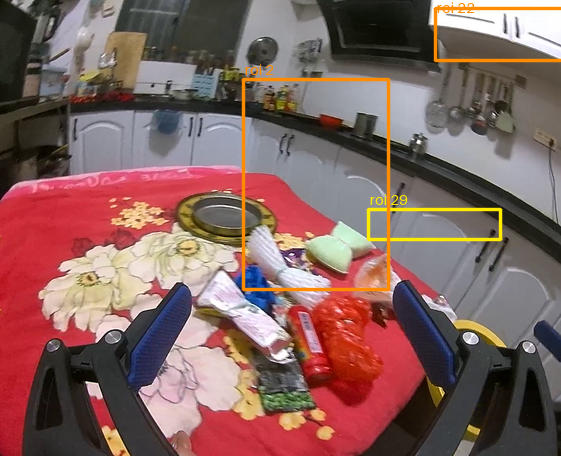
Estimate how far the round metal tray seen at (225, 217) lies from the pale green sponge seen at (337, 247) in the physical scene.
~22.1 cm

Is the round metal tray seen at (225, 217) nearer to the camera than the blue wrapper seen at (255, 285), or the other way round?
the blue wrapper

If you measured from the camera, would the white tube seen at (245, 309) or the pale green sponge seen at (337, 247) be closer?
the white tube

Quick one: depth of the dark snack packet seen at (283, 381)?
~19.7 cm

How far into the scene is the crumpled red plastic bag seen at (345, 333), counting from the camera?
~24.3 cm

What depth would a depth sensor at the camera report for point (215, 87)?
~182.4 cm

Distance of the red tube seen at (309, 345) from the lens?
~23.0 cm

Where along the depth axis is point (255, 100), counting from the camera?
~198.9 cm

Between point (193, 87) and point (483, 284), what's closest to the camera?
point (483, 284)

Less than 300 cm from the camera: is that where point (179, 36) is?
yes

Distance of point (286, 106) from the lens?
~185.4 cm

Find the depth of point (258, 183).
~64.9 cm

